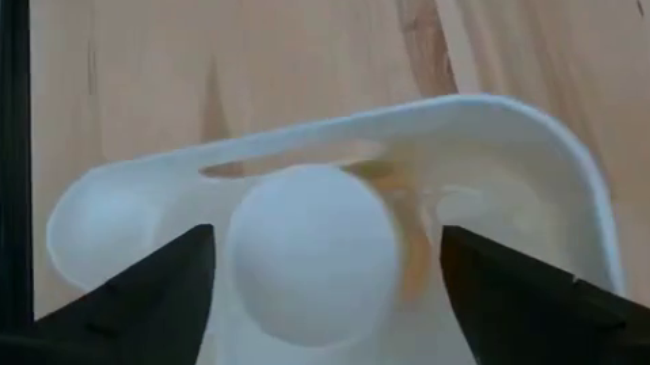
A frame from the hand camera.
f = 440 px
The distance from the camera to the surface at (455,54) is 17.6 centimeters.
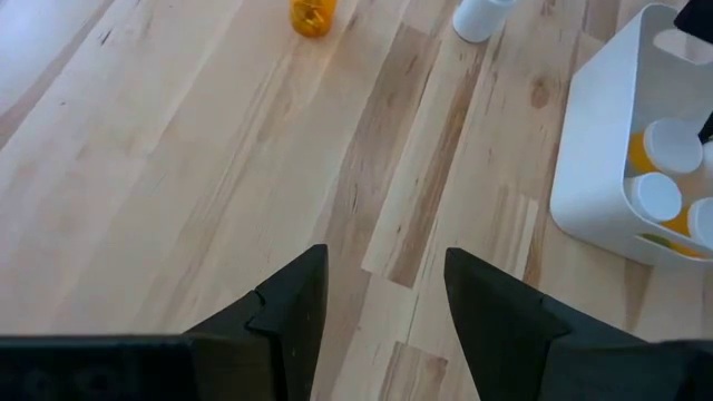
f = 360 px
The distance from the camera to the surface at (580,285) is 31.0 centimeters.
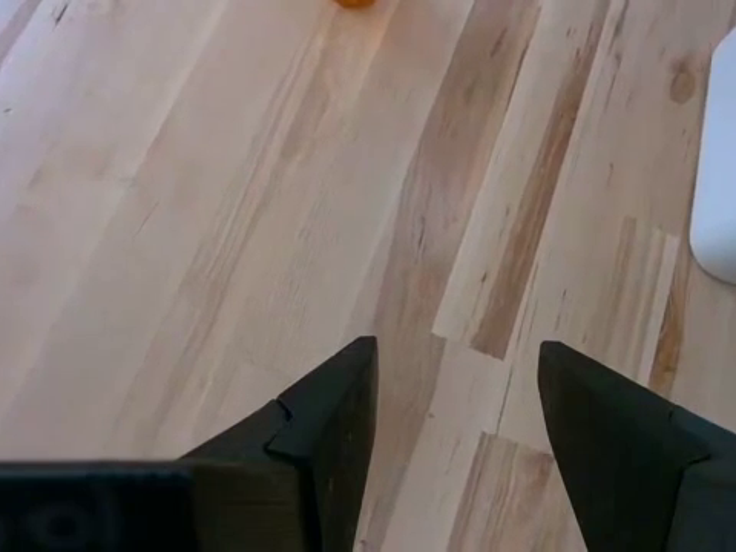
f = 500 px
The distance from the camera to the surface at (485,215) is 29.0 centimeters.
